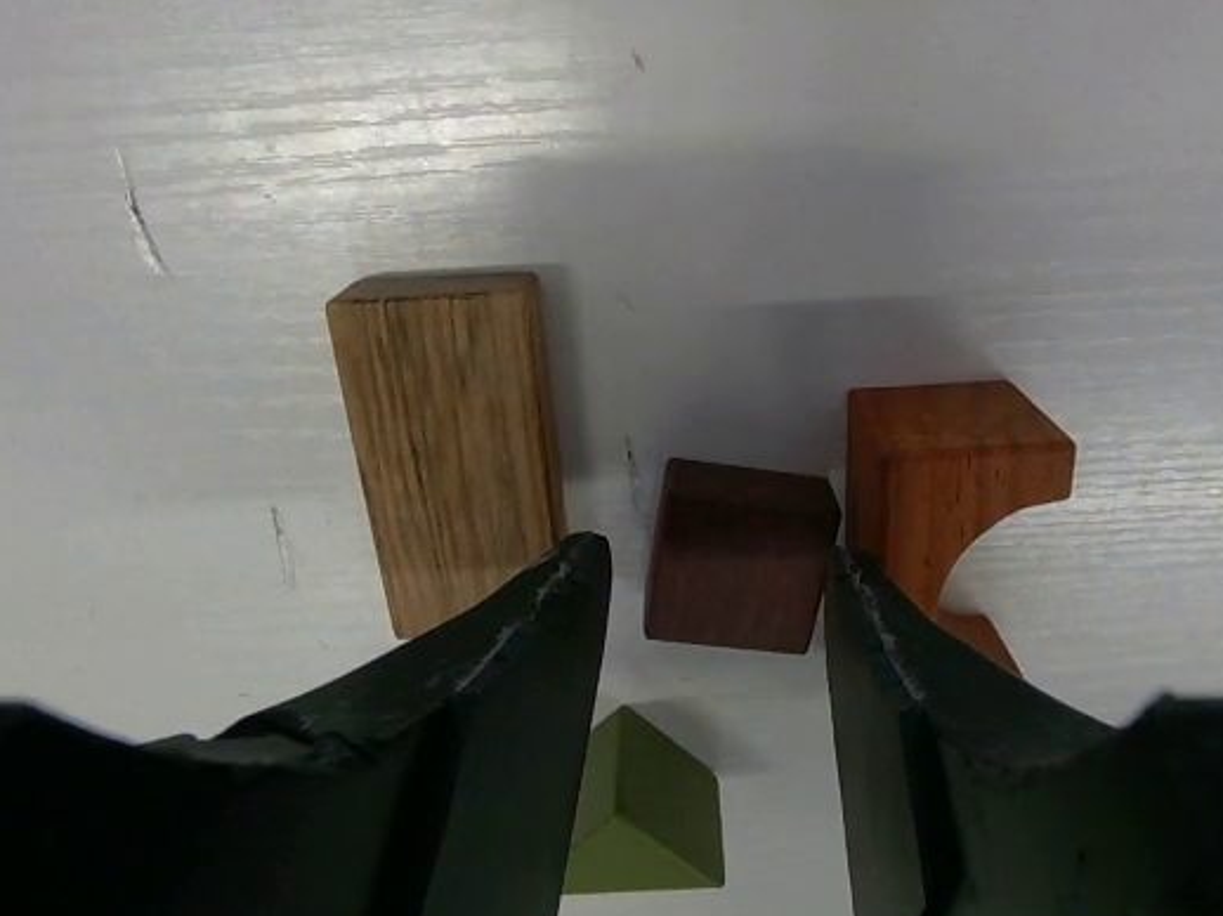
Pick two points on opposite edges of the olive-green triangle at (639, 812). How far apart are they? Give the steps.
Physical span ≈ 3.4 cm
Endpoints: (634, 708), (644, 890)
Apparent span = √((644 - 634)² + (890 - 708)²) = 182 px
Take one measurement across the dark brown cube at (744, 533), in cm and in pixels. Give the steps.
Physical span ≈ 3.1 cm
Endpoints: (730, 647), (753, 469)
Apparent span = √((753 - 730)² + (647 - 469)²) = 179 px
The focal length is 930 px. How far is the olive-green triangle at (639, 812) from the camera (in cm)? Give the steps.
Depth = focal length × physical span / apparent span = 930 × 3.4 / 182 = 17.4 cm
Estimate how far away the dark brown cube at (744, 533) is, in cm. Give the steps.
Depth = focal length × physical span / apparent span = 930 × 3.1 / 179 = 16.1 cm
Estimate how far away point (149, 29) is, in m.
0.13
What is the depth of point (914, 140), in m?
0.15
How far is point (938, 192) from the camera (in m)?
0.15
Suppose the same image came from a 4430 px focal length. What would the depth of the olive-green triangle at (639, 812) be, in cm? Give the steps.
Depth = focal length × physical span / apparent span = 4430 × 3.4 / 182 = 82.8 cm
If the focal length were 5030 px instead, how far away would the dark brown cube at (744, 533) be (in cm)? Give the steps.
Depth = focal length × physical span / apparent span = 5030 × 3.1 / 179 = 87.1 cm
